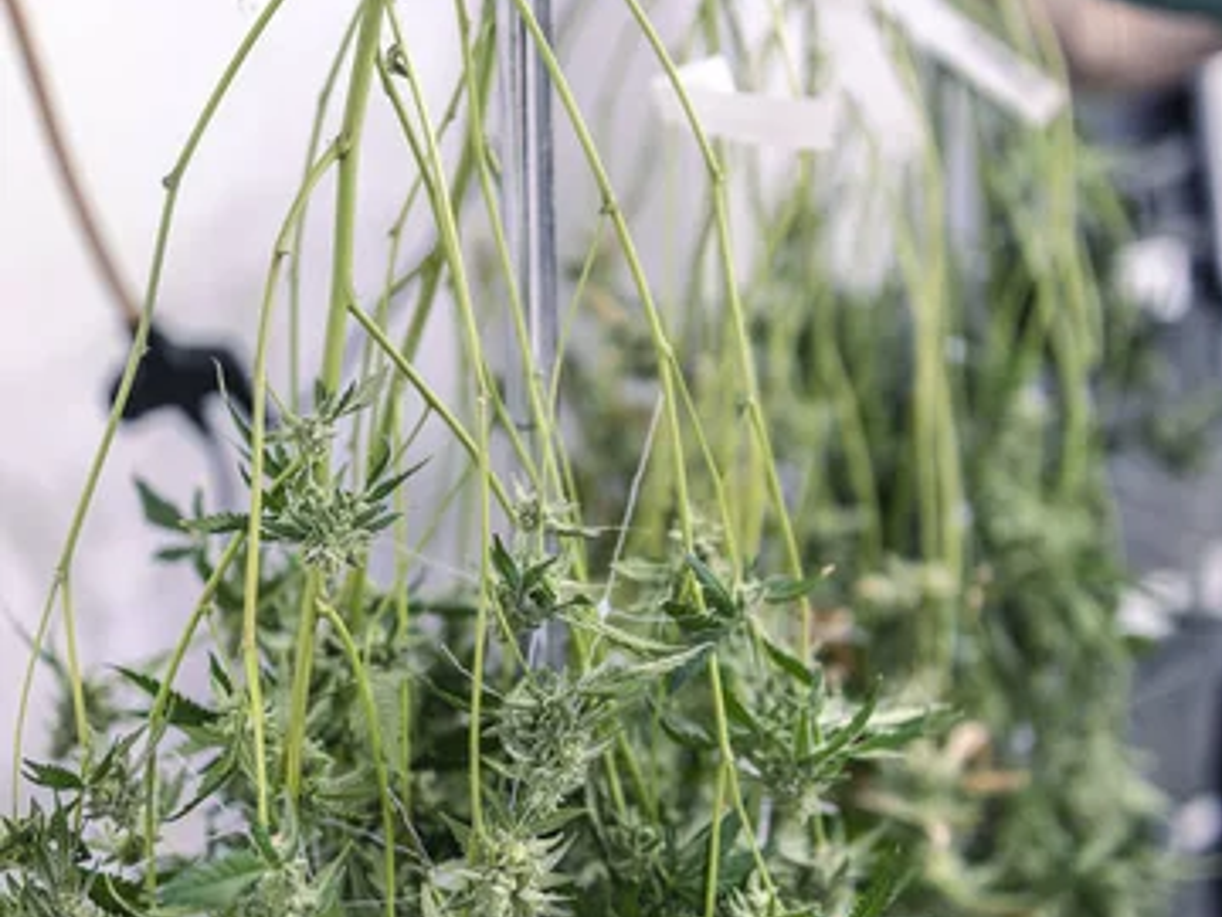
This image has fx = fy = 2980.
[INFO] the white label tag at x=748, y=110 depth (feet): 7
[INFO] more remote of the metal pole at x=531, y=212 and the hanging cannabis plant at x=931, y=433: hanging cannabis plant
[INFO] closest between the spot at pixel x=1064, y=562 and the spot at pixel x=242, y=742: spot at pixel x=242, y=742
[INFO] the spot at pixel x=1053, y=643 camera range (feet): 10
